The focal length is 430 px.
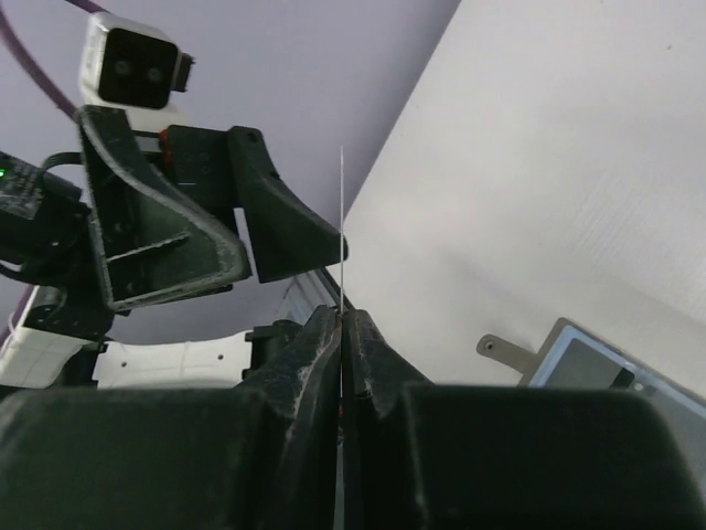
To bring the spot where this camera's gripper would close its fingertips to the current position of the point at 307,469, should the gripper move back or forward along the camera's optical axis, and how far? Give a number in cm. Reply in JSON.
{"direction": "back", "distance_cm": 9.6}

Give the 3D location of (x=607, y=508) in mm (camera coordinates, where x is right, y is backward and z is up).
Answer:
(17, -29, -16)

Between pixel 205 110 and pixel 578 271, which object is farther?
pixel 205 110

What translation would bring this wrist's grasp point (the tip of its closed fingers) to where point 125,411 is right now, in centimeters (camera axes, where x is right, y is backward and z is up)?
(-1.4, 11.7, 0.7)

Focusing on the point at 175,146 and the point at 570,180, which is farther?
the point at 570,180

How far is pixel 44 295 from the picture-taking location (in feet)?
1.016

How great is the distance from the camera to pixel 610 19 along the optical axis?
16.46 inches

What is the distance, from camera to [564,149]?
417 millimetres

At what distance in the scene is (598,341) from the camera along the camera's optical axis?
33.8 centimetres

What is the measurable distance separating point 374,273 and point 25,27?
0.523 m

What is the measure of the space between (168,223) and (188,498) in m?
0.184

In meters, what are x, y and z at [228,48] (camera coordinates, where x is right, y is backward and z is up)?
(-0.175, -0.620, 0.308)

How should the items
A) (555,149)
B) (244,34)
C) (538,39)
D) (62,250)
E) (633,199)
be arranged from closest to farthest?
(62,250) < (633,199) < (555,149) < (538,39) < (244,34)

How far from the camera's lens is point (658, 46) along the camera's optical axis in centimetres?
37.1

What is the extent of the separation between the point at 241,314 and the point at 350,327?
0.739 metres

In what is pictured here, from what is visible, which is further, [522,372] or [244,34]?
[244,34]

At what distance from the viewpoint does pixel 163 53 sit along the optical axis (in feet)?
0.805

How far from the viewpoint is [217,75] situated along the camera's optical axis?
63.1 cm

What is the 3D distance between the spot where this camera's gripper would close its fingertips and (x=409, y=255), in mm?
423

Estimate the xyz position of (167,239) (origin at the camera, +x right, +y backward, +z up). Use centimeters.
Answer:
(-8.3, -19.6, 1.0)

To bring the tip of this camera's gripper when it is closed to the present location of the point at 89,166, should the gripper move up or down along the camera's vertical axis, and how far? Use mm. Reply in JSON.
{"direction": "up", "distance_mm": 64}

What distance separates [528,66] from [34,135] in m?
0.620

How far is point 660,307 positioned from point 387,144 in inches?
18.65

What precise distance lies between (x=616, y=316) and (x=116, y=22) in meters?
0.387

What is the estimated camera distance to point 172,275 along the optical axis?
0.195m

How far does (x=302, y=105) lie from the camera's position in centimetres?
69.2

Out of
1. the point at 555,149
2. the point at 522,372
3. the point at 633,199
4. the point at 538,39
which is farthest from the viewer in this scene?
the point at 538,39
